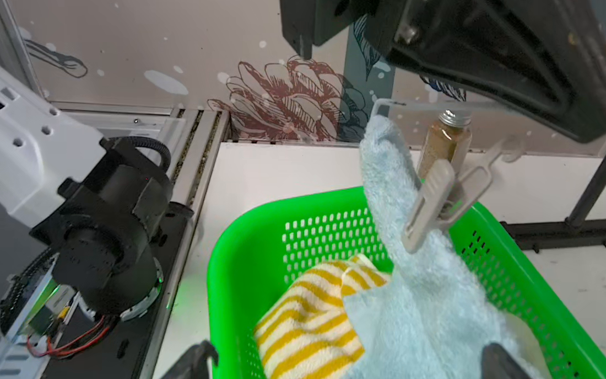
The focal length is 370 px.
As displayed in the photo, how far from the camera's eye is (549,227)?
0.45 m

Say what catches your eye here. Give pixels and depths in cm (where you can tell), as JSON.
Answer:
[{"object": "grey plastic clothespin", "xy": [442, 196], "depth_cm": 18.0}, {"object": "light blue terry towel", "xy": [421, 339]}]

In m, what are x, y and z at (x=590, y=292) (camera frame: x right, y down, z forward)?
(0.339, 0.112, 0.411)

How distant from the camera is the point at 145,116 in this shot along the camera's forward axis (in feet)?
2.00

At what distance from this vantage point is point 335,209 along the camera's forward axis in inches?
14.40

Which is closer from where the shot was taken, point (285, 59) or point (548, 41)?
point (548, 41)

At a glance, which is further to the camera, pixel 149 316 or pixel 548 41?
pixel 149 316

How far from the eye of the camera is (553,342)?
285 mm

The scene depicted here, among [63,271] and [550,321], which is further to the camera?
[63,271]

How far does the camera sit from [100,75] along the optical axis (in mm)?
599

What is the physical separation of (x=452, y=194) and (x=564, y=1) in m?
0.11

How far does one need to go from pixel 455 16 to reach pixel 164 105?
1.907ft

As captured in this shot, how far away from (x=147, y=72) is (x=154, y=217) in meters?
0.35

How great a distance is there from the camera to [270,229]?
0.35 m

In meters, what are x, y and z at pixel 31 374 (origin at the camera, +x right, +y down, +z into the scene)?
(-0.221, 0.139, 0.350)

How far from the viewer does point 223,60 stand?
22.71 inches

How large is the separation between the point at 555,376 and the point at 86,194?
1.229ft

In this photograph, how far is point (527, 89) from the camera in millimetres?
114
